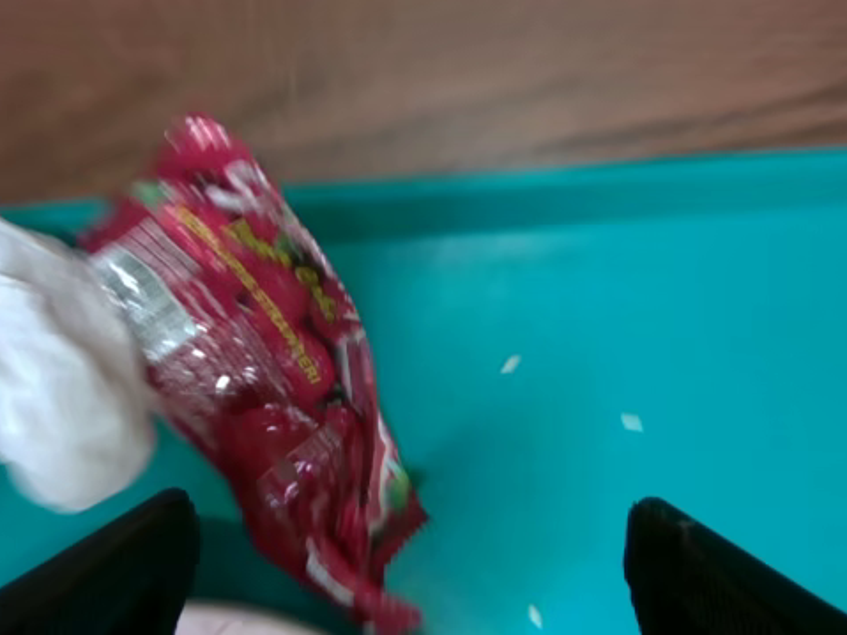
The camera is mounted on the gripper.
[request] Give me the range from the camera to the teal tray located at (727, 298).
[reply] Roughly 7.4 in
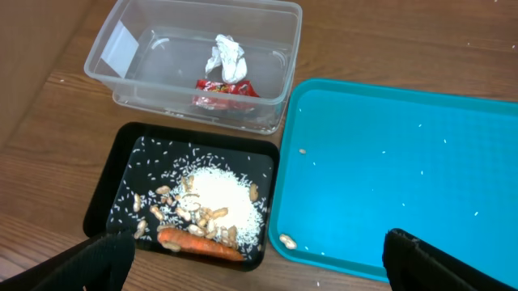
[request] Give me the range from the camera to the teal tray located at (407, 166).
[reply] Roughly 16.2 in
